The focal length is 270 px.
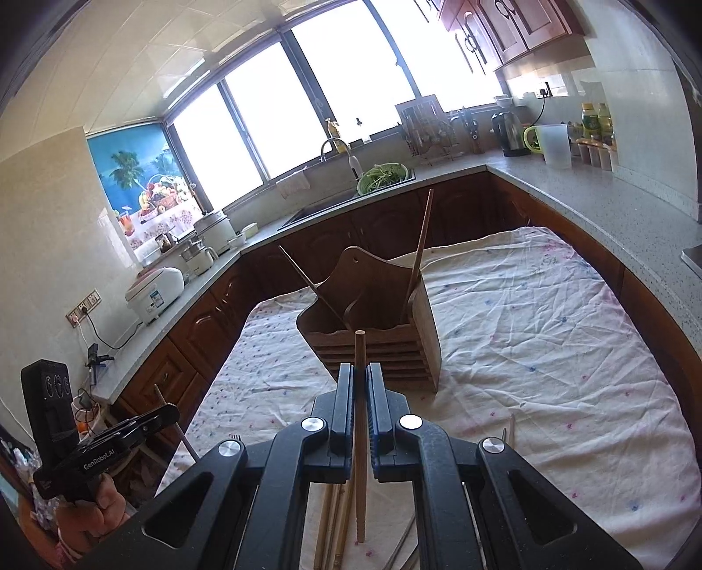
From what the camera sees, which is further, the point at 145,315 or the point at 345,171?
the point at 345,171

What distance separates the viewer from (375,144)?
152.1cm

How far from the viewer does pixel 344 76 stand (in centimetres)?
141.8

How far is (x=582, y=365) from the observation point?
238mm

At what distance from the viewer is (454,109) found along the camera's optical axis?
1.391 metres

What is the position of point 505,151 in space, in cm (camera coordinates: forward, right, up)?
(101.1, 71.4, 71.7)

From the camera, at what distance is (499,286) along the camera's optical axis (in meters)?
0.424

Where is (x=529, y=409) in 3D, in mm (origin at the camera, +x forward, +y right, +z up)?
(237, 191, -120)

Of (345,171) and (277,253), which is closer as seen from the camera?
(277,253)

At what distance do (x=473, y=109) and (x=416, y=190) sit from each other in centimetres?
81.5

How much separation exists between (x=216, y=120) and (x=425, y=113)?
66.66 inches

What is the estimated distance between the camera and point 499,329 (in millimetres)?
349

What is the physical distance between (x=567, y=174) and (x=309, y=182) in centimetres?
157.4

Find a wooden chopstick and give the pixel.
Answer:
(360, 430)

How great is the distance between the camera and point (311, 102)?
1.551 m

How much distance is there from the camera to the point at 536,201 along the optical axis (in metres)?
0.618

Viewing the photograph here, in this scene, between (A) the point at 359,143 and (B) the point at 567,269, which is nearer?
(B) the point at 567,269

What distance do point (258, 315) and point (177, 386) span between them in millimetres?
634
